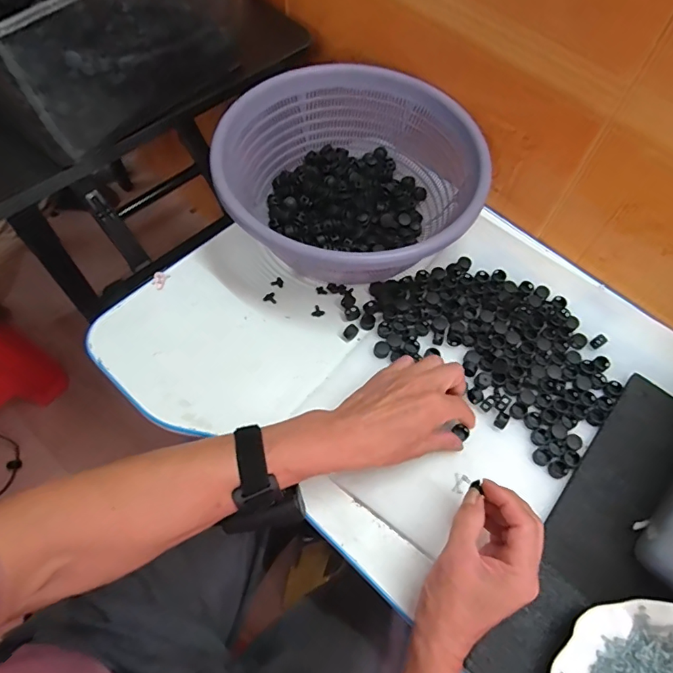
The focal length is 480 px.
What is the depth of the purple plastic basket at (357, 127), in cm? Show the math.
Edges: (210, 169), (491, 169)
True size ≈ 32.8 cm
Size in the image = 491 - 210 = 281 px
Distance from the camera = focal length * true size / size in the image = 480 * 32.8 / 281 = 56.0 cm
